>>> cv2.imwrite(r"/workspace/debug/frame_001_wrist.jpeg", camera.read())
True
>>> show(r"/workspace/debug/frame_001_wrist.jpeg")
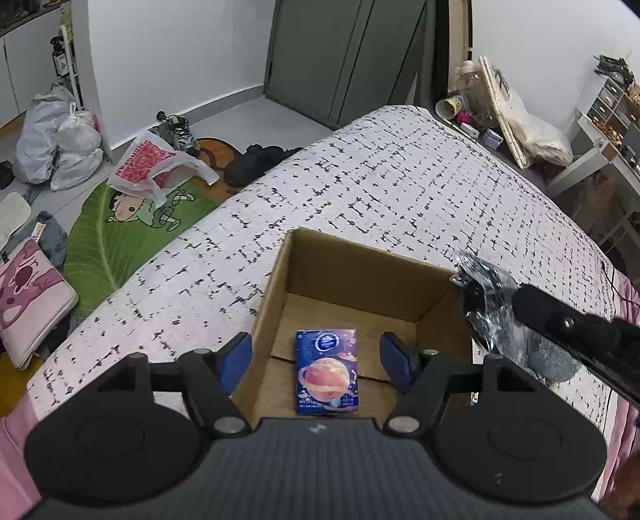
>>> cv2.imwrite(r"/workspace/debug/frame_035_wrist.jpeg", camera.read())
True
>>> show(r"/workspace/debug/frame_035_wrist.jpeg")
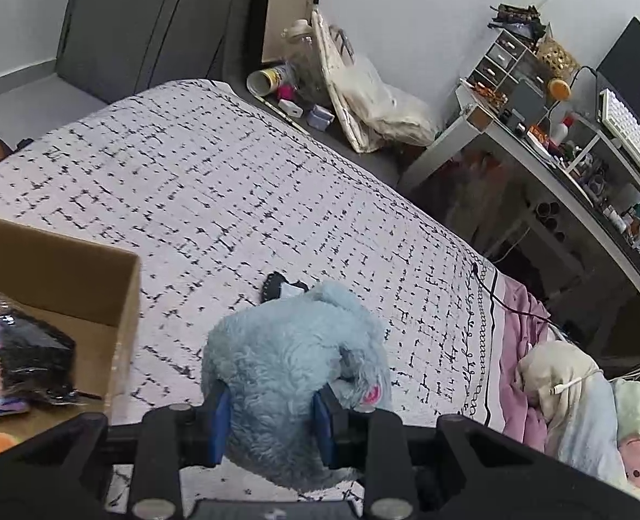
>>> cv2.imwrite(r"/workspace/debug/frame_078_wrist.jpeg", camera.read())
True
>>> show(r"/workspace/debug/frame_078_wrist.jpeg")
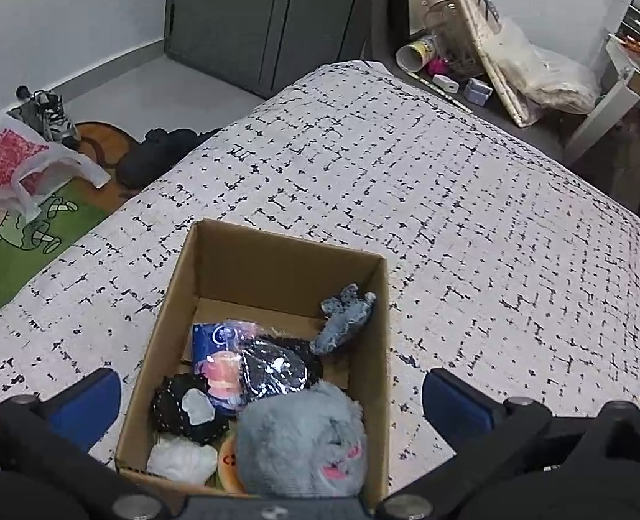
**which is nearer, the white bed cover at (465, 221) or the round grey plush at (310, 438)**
The round grey plush

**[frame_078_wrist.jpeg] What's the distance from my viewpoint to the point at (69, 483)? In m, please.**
0.06 m

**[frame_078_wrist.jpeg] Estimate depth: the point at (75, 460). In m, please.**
0.07 m

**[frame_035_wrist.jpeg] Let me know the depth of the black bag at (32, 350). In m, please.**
0.22 m

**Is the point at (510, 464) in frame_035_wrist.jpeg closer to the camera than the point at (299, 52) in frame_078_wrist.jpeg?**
Yes

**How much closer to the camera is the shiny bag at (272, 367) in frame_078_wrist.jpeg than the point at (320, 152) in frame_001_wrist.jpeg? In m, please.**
0.10 m

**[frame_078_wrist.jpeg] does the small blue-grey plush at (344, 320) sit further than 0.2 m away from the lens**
Yes

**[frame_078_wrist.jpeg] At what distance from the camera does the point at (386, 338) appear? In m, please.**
0.31 m

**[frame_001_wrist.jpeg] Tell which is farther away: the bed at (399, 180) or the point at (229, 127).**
The point at (229, 127)

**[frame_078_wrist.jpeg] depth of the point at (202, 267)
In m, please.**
0.38 m

